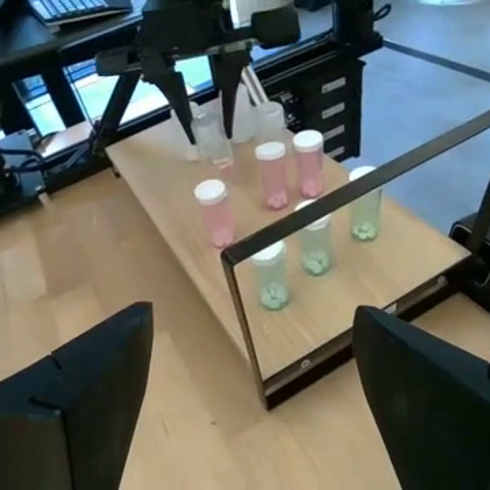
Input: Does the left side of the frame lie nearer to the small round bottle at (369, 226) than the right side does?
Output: no
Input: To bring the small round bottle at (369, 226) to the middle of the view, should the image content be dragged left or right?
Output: left
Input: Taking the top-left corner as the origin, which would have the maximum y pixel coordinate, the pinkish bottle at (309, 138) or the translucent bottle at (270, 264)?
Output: the translucent bottle
